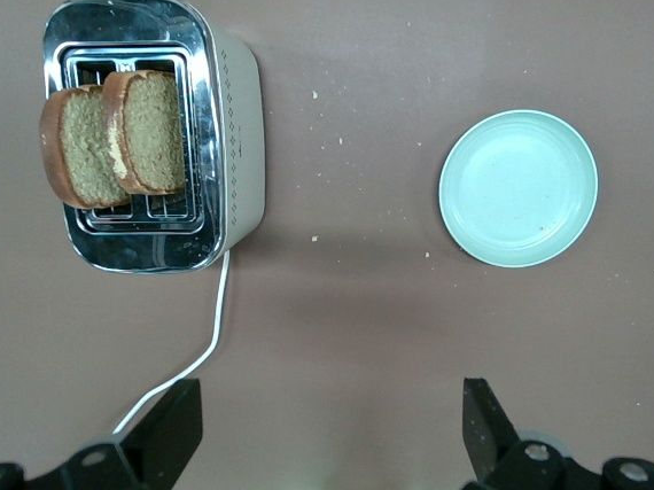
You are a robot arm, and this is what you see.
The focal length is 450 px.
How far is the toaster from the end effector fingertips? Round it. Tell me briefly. approx 36 cm
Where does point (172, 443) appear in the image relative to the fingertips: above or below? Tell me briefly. In the image, point (172, 443) is below the fingertips.
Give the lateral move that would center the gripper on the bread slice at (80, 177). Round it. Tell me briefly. Close to 22 cm left.
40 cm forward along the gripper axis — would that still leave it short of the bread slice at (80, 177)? No.
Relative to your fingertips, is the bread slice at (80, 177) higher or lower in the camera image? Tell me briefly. In the camera image, the bread slice at (80, 177) appears higher than the fingertips.
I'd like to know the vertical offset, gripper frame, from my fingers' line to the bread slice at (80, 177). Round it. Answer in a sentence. It's 8 cm up.
